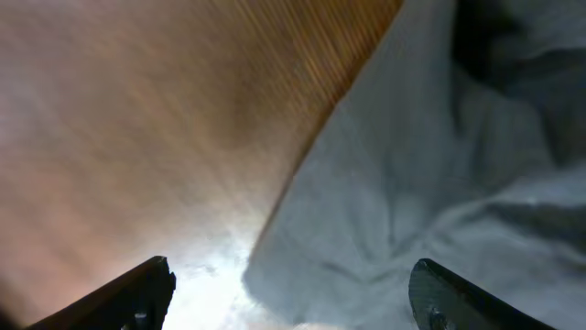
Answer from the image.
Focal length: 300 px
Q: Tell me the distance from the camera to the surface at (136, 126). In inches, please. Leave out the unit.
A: 4.9
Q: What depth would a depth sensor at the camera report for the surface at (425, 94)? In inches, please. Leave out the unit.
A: 4.5
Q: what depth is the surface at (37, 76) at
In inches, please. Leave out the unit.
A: 4.8
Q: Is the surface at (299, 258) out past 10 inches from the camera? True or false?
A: false
